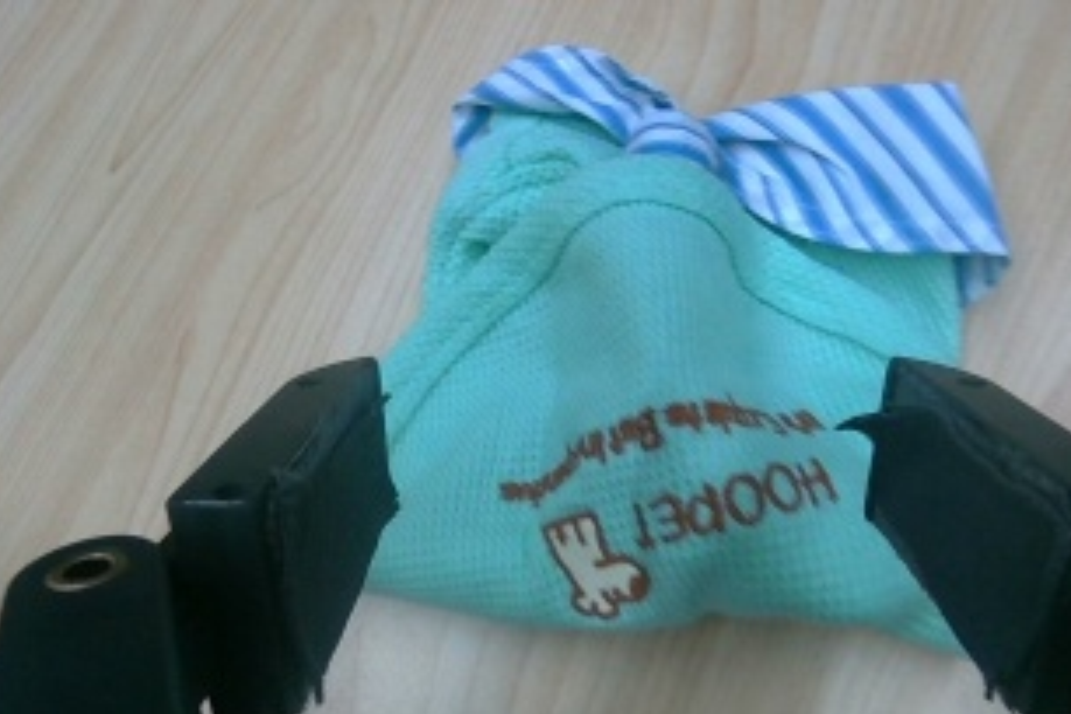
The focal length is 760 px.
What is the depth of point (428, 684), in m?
0.189
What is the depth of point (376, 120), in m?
0.240
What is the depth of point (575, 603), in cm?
16.3
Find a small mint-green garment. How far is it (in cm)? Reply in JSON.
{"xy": [677, 435], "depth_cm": 14.2}
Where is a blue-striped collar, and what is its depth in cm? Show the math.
Location: (817, 148)
Endpoints: (511, 61), (994, 204)
Size in the image = sqrt((994 - 511)^2 + (204 - 61)^2) = 504 px
Physical size: about 12.7 cm
Depth = focal length * physical size / size in the image = 760 * 12.7 / 504 = 19.2 cm
